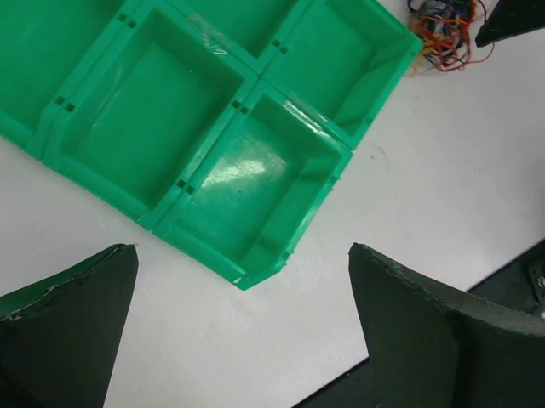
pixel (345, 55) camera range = 45.6 centimeters
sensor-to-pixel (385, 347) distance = 11.3 centimeters
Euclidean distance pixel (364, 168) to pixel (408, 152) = 6.7 centimeters
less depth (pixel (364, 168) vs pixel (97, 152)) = pixel (97, 152)
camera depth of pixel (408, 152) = 49.2 centimeters
